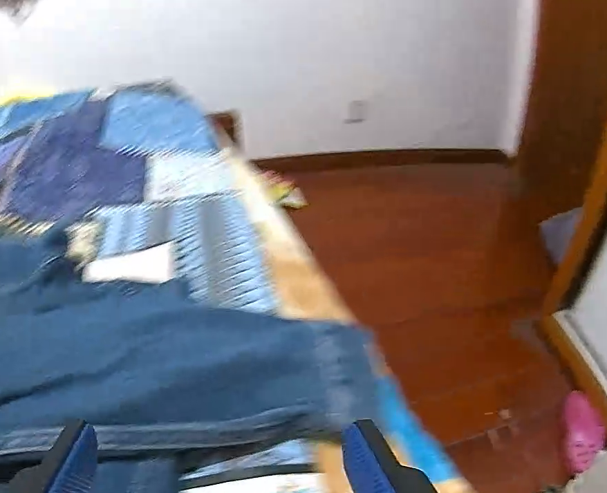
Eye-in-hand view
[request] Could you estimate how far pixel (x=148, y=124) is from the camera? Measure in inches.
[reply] approx. 27.3 in
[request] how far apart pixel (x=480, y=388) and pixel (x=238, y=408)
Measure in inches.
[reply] approx. 34.0 in
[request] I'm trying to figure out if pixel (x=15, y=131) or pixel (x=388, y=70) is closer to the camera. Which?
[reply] pixel (x=15, y=131)
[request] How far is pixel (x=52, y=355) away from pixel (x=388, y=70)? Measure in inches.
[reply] approx. 65.2 in
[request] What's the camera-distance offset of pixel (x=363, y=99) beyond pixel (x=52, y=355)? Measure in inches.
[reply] approx. 55.1 in
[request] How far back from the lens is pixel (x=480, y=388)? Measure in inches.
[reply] approx. 36.5 in
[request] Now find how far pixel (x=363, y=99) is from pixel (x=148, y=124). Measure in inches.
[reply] approx. 45.9 in
